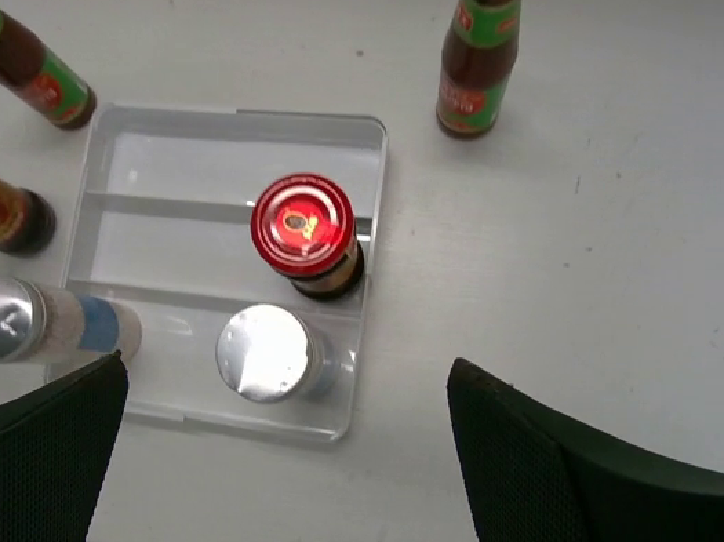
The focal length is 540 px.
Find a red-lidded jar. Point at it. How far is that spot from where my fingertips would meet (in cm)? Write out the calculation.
Where the fingertips would meet: at (284, 370), depth ≈ 14.9 cm
Red-lidded jar: at (302, 222), depth ≈ 34.0 cm
Forward = object depth − fingertip depth = 34.0 − 14.9 = 19.1 cm
Right of the fingertips ≈ 0.3 cm
Down from the fingertips ≈ -7.2 cm
Total distance = √(forward² + right² + down²) = √(19.1² + 0.3² + (-7.2)²) = 20.4 cm
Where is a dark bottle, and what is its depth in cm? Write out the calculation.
Location: (480, 47)
Edges: (442, 49), (516, 57)
Size in the image = √((516 − 442)² + (57 − 49)²) = 74 px
True size ≈ 5.1 cm
Distance = focal length × true size ÷ size in the image = 540 × 5.1 ÷ 74 = 37.2 cm
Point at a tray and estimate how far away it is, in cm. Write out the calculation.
Location: (174, 181)
Edges: (201, 423), (236, 111)
Size in the image = √((236 − 201)² + (423 − 111)²) = 314 px
True size ≈ 27.5 cm
Distance = focal length × true size ÷ size in the image = 540 × 27.5 ÷ 314 = 47.3 cm
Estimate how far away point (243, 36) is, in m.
0.525
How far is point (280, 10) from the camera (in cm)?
52.2
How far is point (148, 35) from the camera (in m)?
0.545
